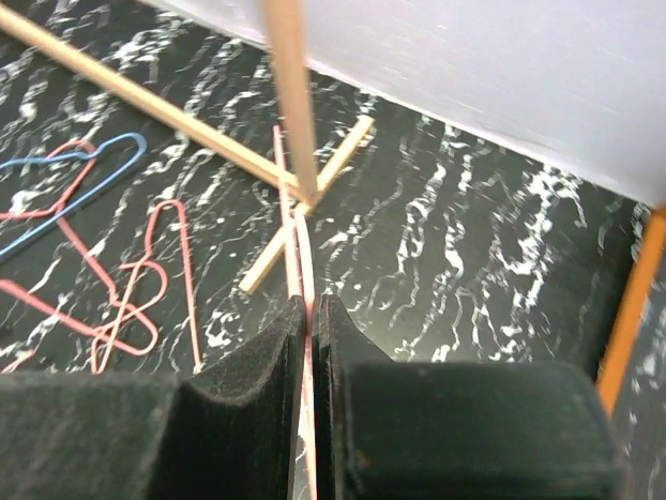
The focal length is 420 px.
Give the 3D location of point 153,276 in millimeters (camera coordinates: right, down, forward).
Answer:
(-215, 32, 505)

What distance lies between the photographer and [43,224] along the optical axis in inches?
20.52

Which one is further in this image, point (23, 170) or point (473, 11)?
point (23, 170)

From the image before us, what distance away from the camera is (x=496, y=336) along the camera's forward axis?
480 mm

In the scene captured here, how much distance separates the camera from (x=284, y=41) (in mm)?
268

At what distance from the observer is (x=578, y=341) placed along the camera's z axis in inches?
18.79

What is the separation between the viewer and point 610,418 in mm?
32

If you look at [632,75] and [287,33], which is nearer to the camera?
[287,33]

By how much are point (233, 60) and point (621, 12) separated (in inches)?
18.30

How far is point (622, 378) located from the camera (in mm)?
459

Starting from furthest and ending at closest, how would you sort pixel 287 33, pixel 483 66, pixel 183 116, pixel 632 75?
pixel 183 116
pixel 483 66
pixel 632 75
pixel 287 33

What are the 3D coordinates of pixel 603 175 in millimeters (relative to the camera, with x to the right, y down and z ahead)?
(342, -95, 527)

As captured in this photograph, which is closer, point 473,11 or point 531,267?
point 473,11

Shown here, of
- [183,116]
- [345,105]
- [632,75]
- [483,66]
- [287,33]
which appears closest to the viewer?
[287,33]

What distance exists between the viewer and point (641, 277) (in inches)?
18.74

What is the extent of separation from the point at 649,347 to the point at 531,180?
236 millimetres

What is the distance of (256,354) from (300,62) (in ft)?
0.86

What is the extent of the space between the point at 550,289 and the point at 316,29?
0.44 metres

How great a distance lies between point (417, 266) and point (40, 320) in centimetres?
45.0

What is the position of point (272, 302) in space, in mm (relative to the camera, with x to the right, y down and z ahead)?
(-71, 62, 494)

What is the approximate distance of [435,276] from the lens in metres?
0.50

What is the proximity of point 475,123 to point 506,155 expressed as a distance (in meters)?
0.06

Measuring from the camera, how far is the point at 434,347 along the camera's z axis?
0.48m
